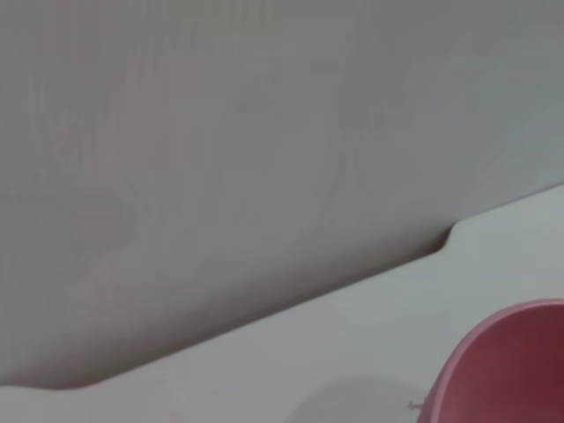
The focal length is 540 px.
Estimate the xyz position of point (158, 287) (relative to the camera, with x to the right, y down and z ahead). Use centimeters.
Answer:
(-7.3, 4.6, 33.3)

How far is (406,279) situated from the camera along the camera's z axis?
427 mm

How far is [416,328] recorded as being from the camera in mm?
387

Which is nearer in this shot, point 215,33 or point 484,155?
point 215,33

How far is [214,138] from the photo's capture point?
0.925 feet

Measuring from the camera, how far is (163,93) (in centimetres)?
24.9

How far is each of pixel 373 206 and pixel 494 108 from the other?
0.392 feet

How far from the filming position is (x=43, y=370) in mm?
324

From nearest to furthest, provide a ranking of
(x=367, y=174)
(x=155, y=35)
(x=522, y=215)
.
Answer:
(x=155, y=35) < (x=367, y=174) < (x=522, y=215)

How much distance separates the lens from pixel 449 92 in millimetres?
367

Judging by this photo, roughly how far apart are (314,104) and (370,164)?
8.3 cm

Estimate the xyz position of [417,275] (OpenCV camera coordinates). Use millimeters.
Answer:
(113, 49, 433)

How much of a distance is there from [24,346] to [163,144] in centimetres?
14.3

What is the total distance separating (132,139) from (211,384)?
0.528 ft

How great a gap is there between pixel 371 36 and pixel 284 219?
12.7cm

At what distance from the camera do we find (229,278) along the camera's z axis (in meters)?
0.366

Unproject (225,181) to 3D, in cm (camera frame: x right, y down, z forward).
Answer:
(-2.9, -1.8, 30.6)

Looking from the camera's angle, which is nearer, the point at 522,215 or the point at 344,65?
the point at 344,65

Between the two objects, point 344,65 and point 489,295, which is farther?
point 489,295

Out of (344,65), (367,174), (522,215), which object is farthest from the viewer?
(522,215)

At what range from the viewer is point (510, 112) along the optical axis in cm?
42.7

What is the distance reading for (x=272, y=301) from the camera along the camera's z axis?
0.412 meters

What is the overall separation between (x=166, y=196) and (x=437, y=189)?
0.245m
